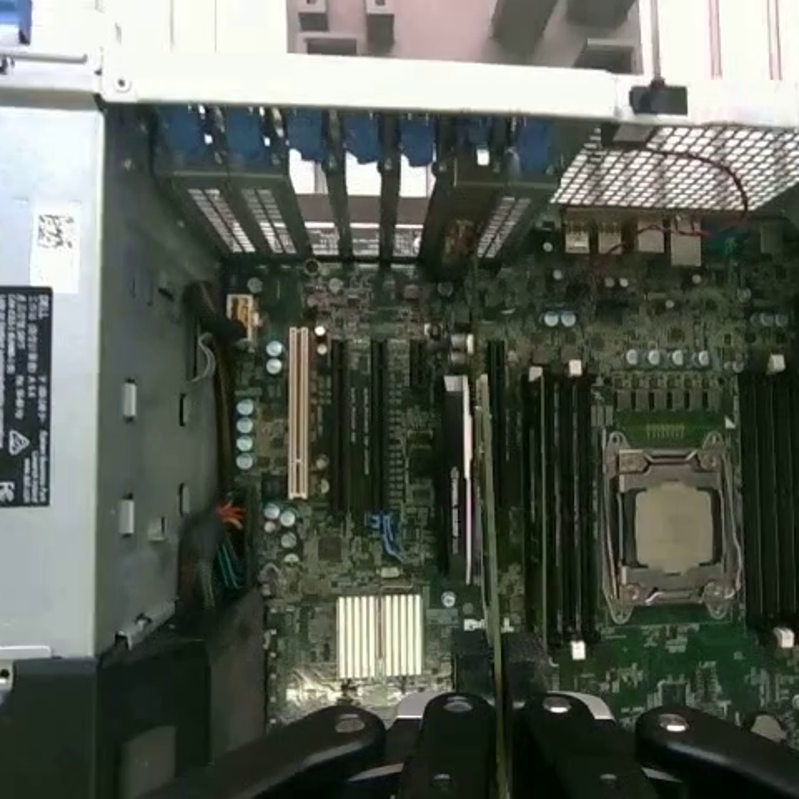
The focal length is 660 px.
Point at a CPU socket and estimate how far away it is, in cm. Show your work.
Position in the image: (666, 530)
Endpoints: (665, 450), (672, 603)
Apparent size = √((672 − 665)² + (603 − 450)²) = 153 px
Actual size ≈ 8.2 cm
Depth = focal length × actual size / apparent size = 660 × 8.2 / 153 = 35.4 cm
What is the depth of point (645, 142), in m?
0.231
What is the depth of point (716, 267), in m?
0.372
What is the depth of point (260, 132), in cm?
22.2
